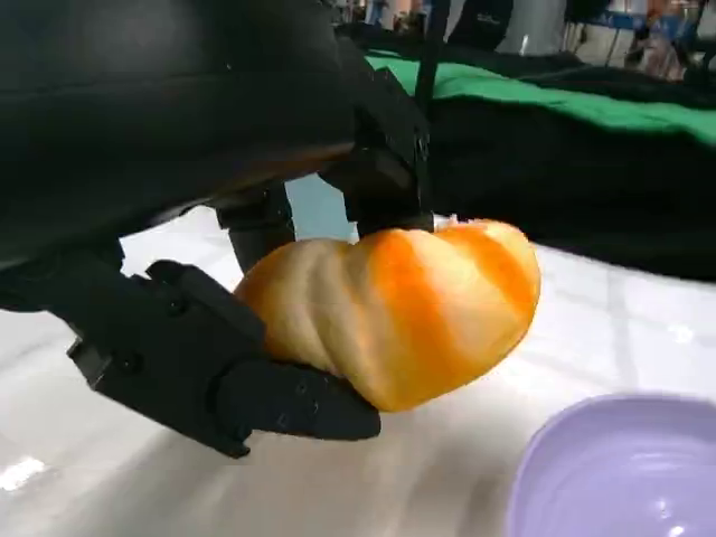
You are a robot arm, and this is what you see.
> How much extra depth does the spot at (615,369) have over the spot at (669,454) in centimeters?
It's 8.2 cm deeper.
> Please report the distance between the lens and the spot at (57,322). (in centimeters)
Approximately 22.3 cm.
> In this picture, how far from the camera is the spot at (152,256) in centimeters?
The depth is 29.7 cm.
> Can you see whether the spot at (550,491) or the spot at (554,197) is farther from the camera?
Probably the spot at (554,197).
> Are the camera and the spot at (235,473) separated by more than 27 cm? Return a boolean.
False
